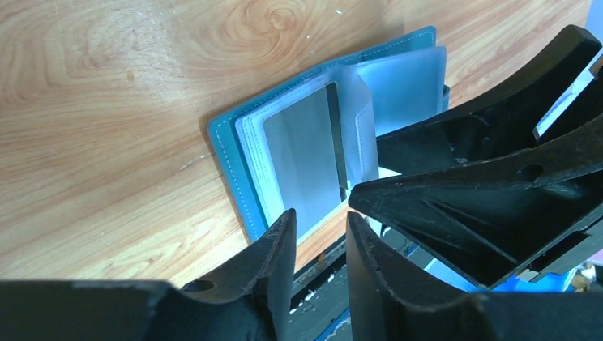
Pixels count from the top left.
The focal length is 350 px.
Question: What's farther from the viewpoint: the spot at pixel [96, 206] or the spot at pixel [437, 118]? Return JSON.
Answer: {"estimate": "spot at pixel [437, 118]"}

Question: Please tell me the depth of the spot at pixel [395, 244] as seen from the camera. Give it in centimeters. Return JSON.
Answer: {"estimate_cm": 34.4}

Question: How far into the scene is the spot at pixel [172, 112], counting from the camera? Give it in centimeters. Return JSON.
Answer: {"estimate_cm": 15.3}

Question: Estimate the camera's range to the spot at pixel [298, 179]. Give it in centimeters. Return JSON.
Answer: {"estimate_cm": 20.3}

